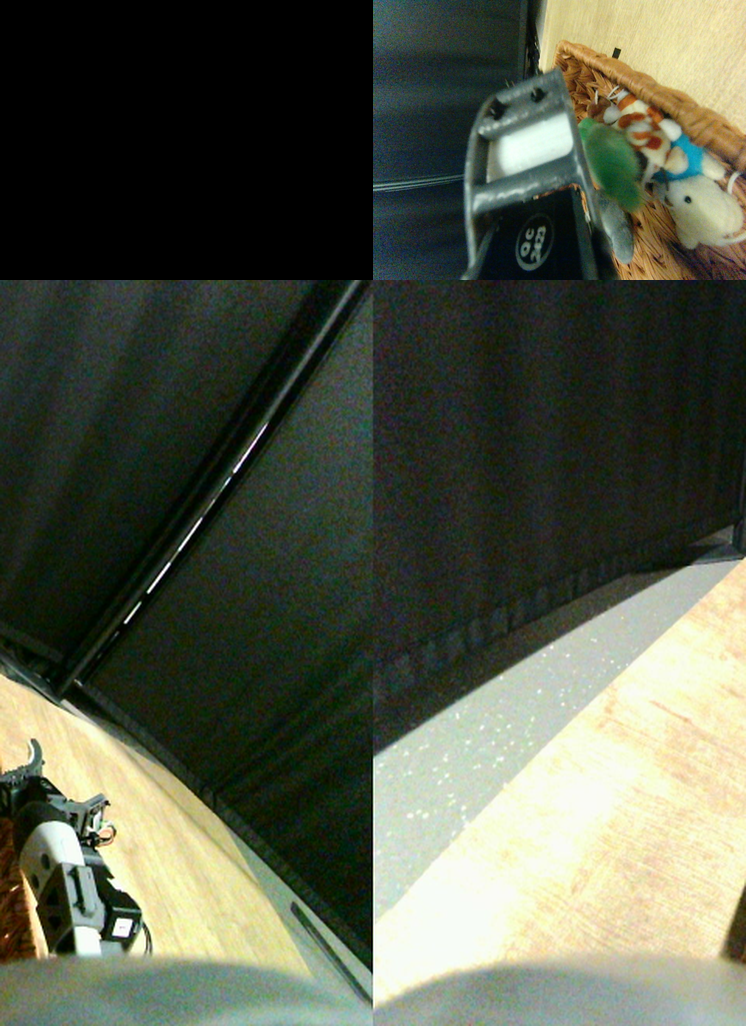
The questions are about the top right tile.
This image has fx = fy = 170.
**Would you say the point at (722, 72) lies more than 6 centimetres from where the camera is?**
Yes.

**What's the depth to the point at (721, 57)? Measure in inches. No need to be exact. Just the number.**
4

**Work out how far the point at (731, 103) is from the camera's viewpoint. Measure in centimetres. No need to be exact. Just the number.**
10

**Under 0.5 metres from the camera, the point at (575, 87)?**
Yes.

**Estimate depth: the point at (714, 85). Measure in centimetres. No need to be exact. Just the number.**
11

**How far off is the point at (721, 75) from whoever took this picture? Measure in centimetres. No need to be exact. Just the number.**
11

